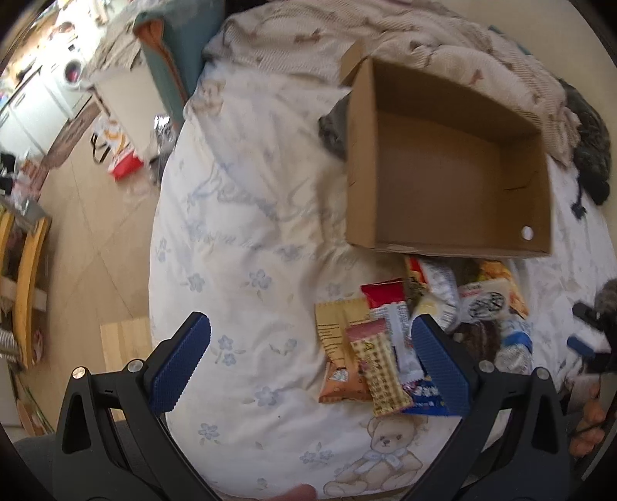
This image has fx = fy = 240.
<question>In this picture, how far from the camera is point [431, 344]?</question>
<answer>8.5 centimeters</answer>
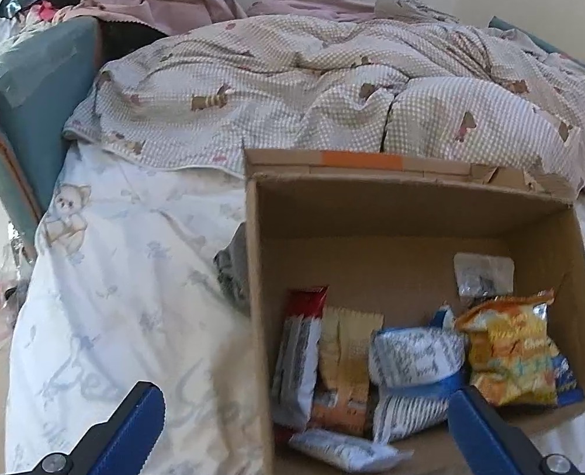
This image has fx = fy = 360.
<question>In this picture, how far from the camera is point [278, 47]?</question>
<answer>58.8 centimeters</answer>
